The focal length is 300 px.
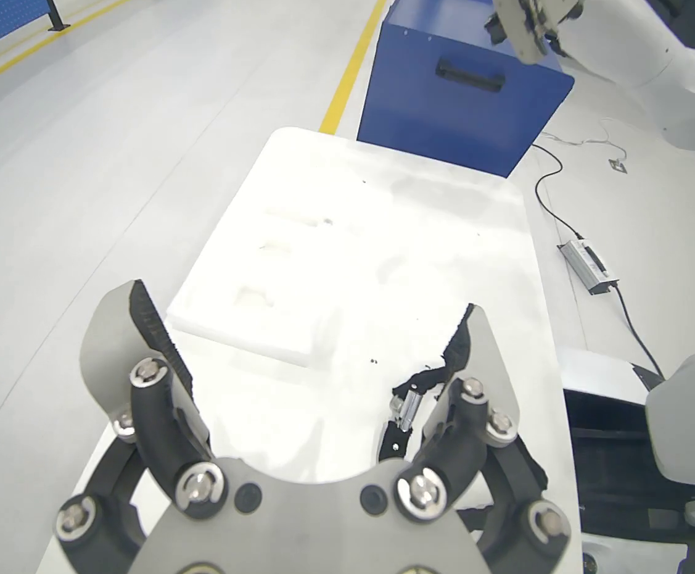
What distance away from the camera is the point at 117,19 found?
2.269m

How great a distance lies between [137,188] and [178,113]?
671 mm

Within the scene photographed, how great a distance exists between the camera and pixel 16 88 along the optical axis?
61.67 inches

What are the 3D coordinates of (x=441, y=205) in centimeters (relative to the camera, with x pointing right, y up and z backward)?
(19.8, 17.3, -64.8)

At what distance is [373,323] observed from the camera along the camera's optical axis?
0.464 m

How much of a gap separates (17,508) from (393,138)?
1.427 metres

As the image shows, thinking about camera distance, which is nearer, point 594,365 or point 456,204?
point 456,204

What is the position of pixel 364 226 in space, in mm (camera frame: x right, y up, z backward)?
(32, 116, -574)

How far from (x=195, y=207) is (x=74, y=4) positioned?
2.901 meters

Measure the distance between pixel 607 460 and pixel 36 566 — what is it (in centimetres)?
146.8

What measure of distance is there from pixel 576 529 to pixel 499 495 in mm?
445

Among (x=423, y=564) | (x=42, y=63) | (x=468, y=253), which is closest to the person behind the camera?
(x=423, y=564)

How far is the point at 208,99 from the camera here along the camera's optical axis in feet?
5.804

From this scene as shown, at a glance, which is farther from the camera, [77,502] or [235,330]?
[235,330]

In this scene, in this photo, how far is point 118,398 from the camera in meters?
0.069

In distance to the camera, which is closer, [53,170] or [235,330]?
[235,330]

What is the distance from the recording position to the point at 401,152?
727 mm

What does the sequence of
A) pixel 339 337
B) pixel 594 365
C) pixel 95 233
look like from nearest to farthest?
1. pixel 339 337
2. pixel 594 365
3. pixel 95 233

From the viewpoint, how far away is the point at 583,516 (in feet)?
2.134

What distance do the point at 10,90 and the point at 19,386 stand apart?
2.179 m

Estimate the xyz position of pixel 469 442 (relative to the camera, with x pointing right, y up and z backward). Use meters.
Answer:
(0.031, -0.039, -0.075)

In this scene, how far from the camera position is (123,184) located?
1287 millimetres

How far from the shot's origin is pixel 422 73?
2.139ft
